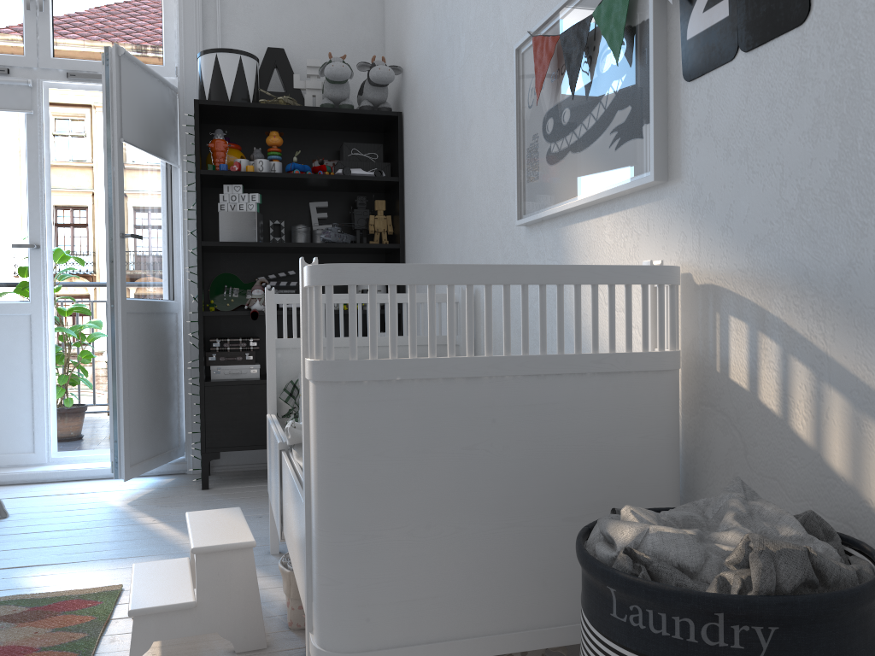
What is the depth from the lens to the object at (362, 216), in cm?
363.4
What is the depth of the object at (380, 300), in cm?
361.1
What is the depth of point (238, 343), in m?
3.444
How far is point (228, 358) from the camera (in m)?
3.439
